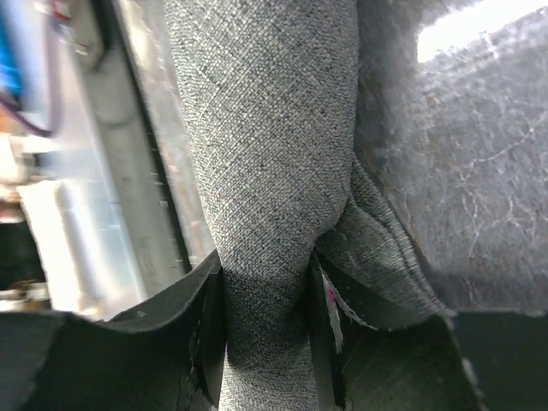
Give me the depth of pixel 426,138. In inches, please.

Close to 4.1 in.

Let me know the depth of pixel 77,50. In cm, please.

Maybe 30.7 cm.

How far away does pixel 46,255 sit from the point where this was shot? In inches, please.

It's 24.6 in away.

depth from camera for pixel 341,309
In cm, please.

That's 8.2 cm.

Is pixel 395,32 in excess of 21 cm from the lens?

no

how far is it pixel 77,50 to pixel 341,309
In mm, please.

About 344 mm apart.

